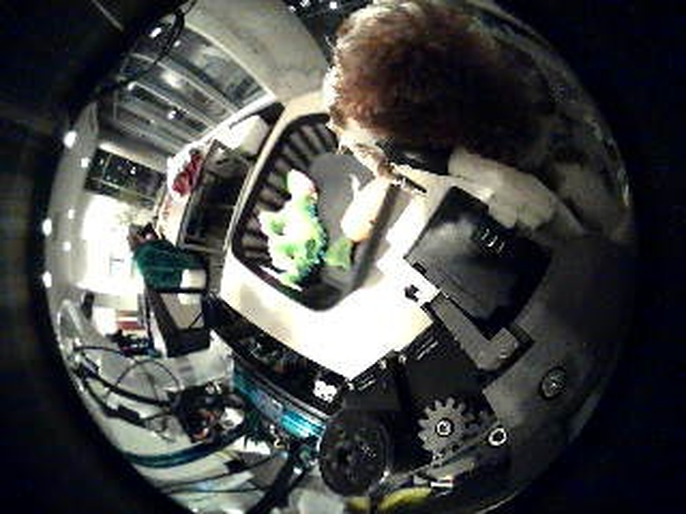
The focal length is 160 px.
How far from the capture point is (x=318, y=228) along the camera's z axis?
0.349m

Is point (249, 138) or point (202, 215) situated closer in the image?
point (249, 138)

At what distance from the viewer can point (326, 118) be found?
293 millimetres

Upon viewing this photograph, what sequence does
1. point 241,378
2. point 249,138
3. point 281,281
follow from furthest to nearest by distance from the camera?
point 249,138 > point 241,378 > point 281,281

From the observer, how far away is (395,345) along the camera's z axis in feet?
0.961

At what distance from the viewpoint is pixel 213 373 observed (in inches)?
12.97

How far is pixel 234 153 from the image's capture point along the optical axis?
3.829 feet

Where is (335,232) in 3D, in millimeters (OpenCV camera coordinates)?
(-12, -49, 374)

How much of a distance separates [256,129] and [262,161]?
1571mm

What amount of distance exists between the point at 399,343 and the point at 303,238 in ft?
0.955

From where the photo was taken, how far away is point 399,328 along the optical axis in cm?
29.6

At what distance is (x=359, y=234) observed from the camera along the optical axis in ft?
1.024

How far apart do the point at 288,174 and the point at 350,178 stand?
0.161 metres

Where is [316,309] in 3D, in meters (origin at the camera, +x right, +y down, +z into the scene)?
(-0.034, 0.079, 0.219)

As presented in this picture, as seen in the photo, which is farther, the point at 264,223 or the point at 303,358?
the point at 303,358

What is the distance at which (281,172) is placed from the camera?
0.370 metres

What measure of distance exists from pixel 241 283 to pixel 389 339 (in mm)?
477

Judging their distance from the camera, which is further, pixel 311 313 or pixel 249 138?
pixel 249 138

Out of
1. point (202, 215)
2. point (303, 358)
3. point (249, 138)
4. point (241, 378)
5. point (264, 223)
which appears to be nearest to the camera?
point (264, 223)

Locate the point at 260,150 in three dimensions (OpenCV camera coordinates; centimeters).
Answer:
(-103.2, -132.2, 173.0)

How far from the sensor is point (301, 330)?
37.7cm

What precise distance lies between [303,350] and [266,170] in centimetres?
45.0

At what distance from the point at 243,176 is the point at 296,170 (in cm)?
186.4
